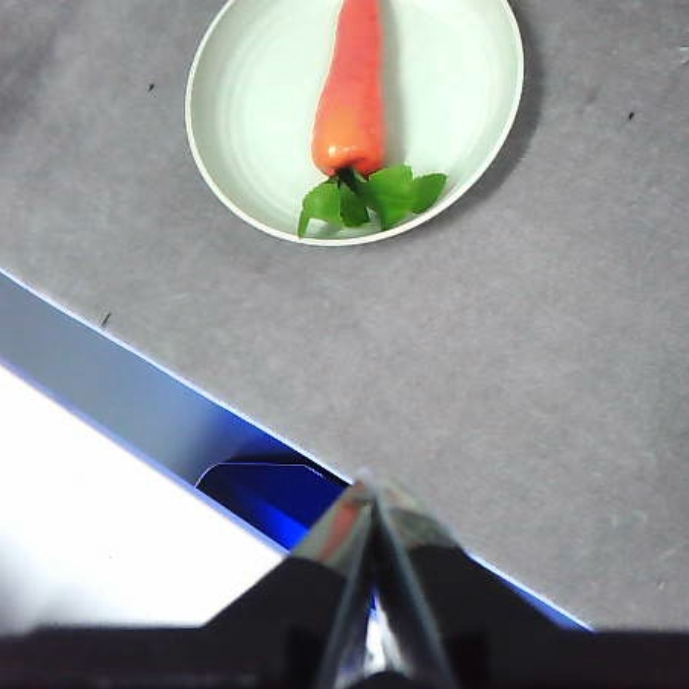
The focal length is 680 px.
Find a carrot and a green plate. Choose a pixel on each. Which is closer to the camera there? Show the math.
Carrot: pixel (351, 93), depth ~ 38.0 cm
Green plate: pixel (257, 108), depth ~ 43.3 cm
Comparison: 38.0 < 43.3
Answer: carrot
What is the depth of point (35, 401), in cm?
41.4
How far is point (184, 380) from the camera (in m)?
0.404
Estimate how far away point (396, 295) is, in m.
0.392
